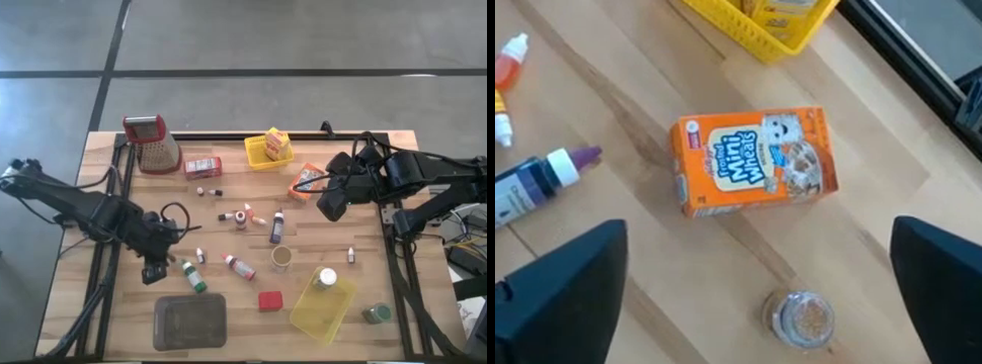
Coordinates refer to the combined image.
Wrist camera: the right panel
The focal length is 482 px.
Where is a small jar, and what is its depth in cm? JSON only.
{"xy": [802, 317], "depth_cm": 33.6}
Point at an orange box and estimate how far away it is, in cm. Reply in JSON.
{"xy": [754, 162], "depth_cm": 37.3}
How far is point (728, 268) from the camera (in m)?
0.391
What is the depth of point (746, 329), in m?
0.381
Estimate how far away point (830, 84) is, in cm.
45.5
